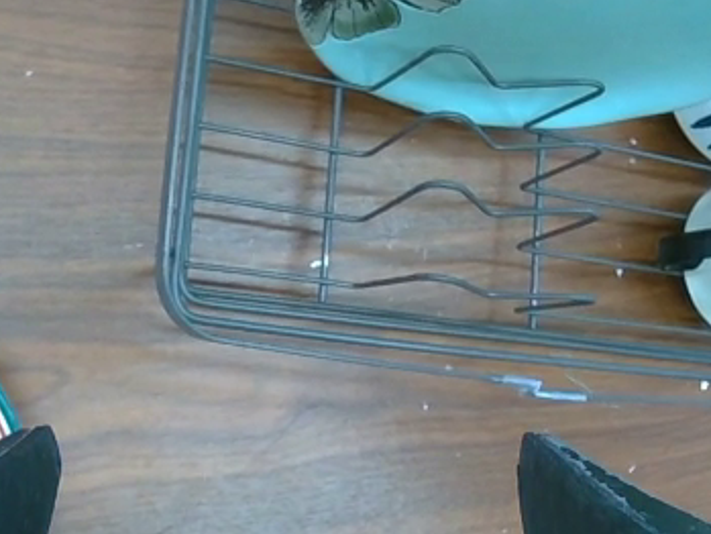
Pick the nearer of the spot at <137, 58> and the spot at <628, 532>.
the spot at <628, 532>

Depth reading at the spot at <37, 54>?
The spot at <37, 54> sits about 335 millimetres away.

Report the depth value at the spot at <17, 335>.
322 millimetres, roughly.

The spot at <434, 98> is how far from the camera?
It's about 371 millimetres away.

Tell me how far into the scene the spot at <377, 184> sits, measured from the camera.
Close to 386 millimetres.

